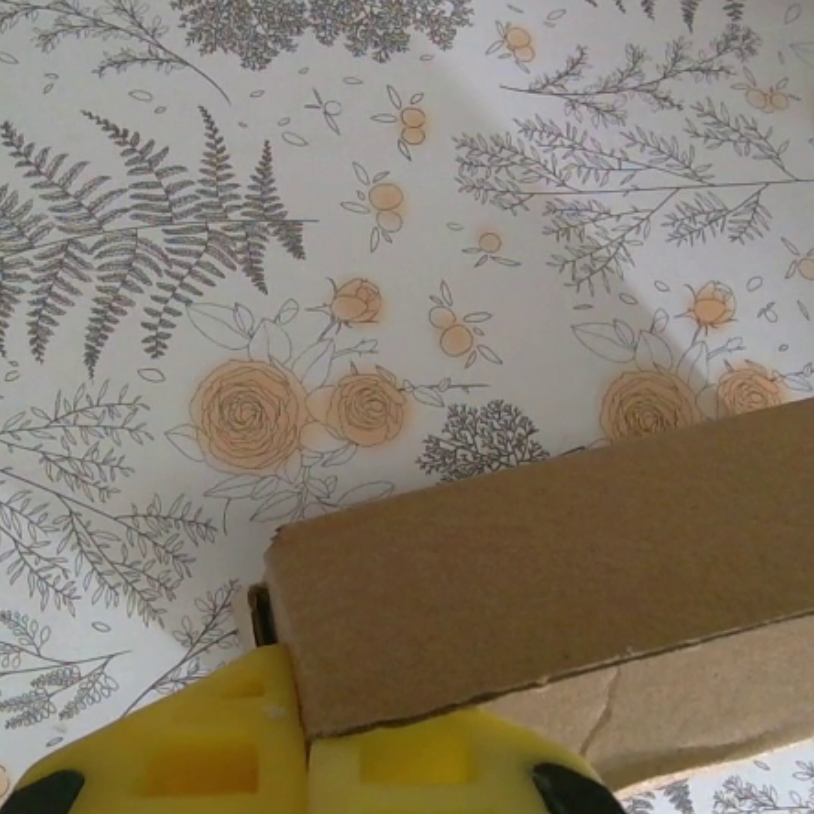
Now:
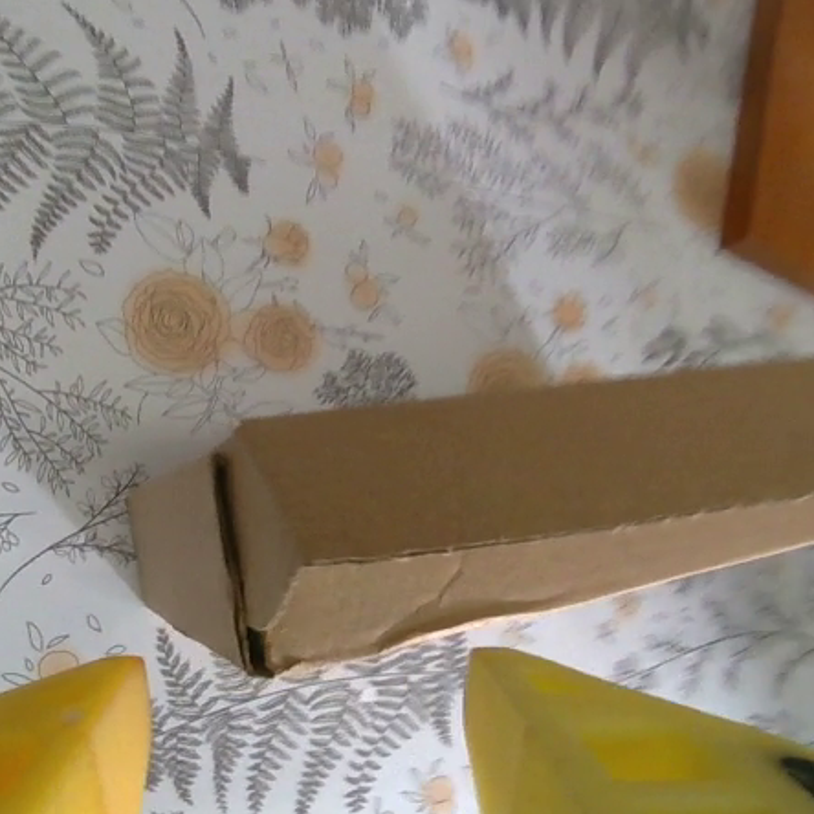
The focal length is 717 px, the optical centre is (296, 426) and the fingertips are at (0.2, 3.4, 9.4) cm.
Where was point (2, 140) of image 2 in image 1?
[43, 263]
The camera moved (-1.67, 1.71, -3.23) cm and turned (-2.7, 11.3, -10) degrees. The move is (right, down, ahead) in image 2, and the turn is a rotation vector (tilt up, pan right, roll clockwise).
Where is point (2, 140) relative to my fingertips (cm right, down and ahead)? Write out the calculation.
Same point in image 1: (43, 263)
Lens distortion: small
Without the rotation = (43, 263) rotated by (2.7, -11.3, 10) degrees = (-94, 151)
Shift in x = -94 - 2 = -96 px
Pixels from centre = -94 - 296 = -390 px
Depth = (focal length * move right - pixels from centre * move ahead) / shift = (717 * (-1.67) - (-390) * (-3.23)) / (-96) = (-1197.39 - 1259.7) / (-96) = -2457.09 / (-96) = 25.6 cm
Right of the camera = (x - centre x) * depth / focal length = (2 - 296) * 25.6 / 717 = -10.5 cm
Down from the camera = (y - centre y) * depth / focal length = (140 - 426) * 25.6 / 717 = -10.2 cm
From the fingertips = (right, down, depth) - fingertips = (-10.5, -10.2, 25.6) - (0.2, 3.4, 9.4) = (-10.7, -13.6, 16.2) cm
Would closing now pinch that exact spot? no
